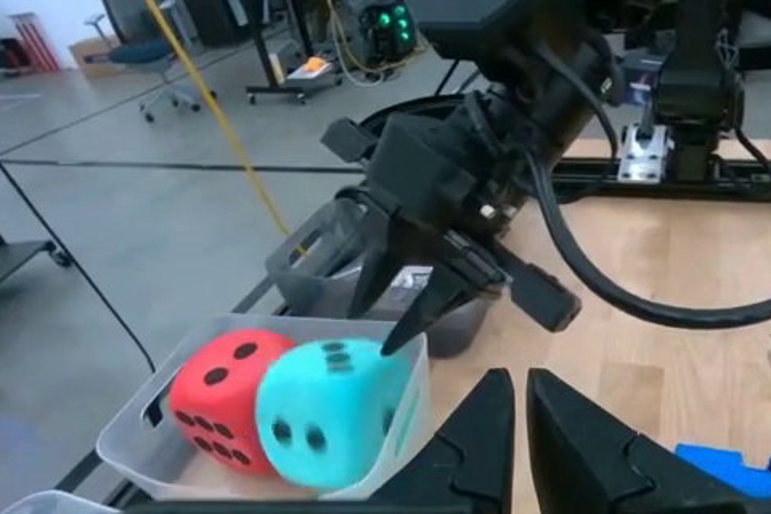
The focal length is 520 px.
Is the width of the teal die at pixel [333, 386] too great for fingers that open to 17cm? Reply YES or NO.
=> NO
To be horizontally centred in the wrist-camera photo, does the red die at pixel [219, 378] need to move right or left?
=> right
